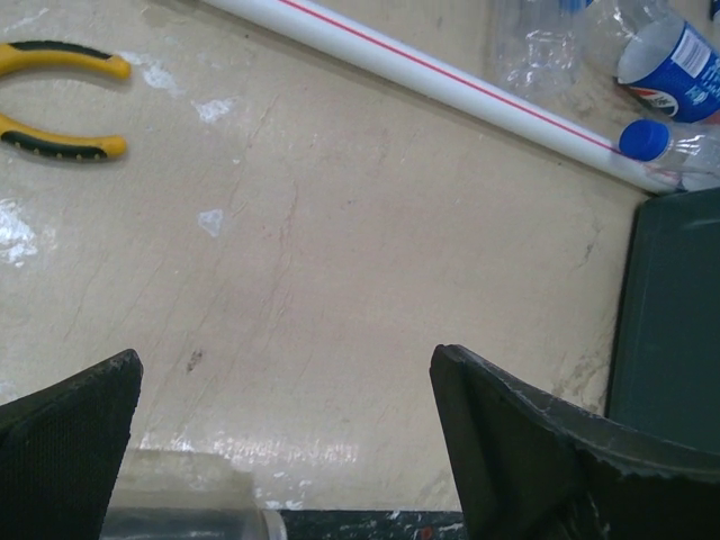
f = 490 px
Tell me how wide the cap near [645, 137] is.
1.3 inches
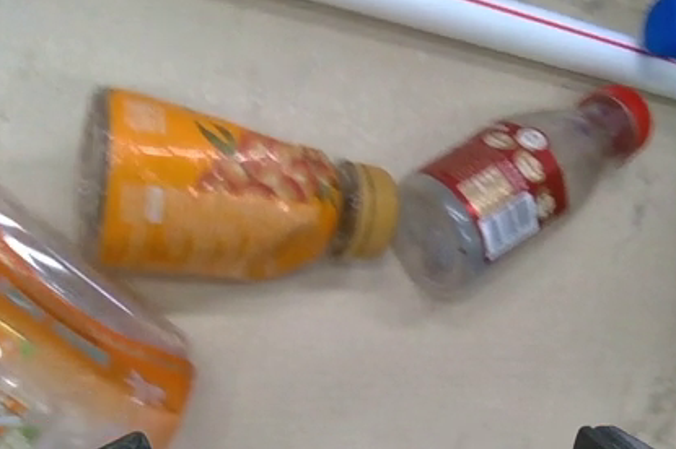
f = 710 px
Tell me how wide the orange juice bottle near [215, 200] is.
2.2 inches
